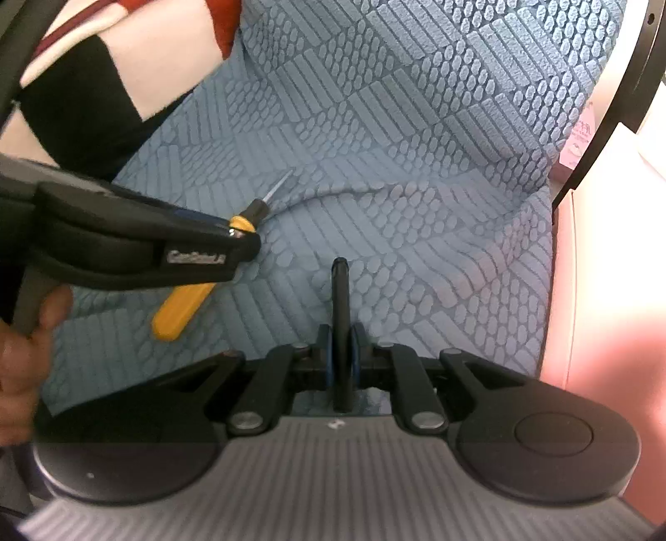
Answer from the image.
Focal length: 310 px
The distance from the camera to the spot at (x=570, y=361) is 14 cm.
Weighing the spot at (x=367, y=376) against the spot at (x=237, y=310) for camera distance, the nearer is the spot at (x=367, y=376).
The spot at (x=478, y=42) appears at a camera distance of 19 cm.
